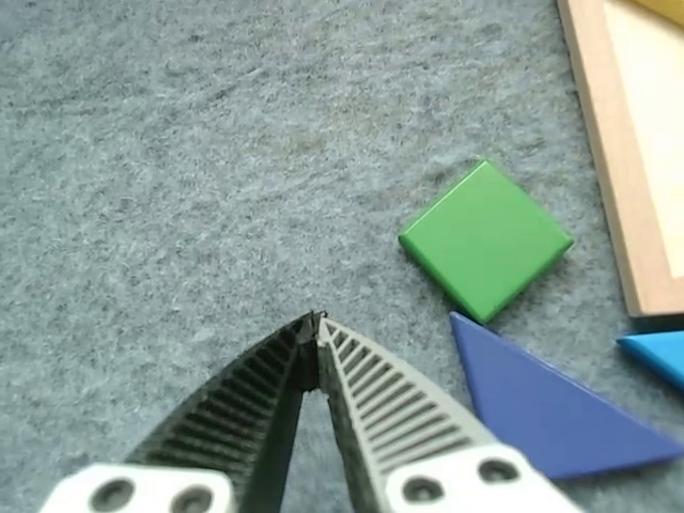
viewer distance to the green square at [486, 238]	5.4 inches
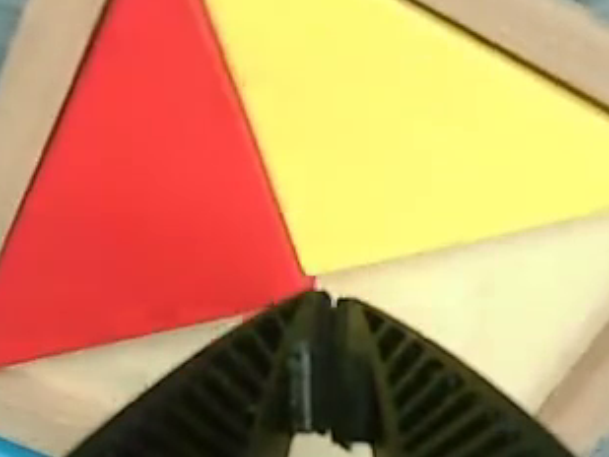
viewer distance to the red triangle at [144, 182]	5.7 inches
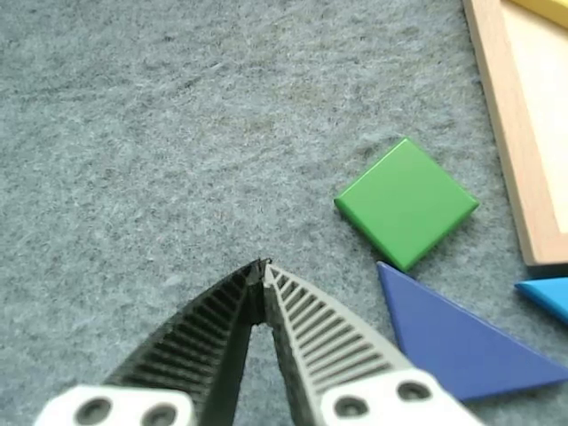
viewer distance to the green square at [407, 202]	5.4 inches
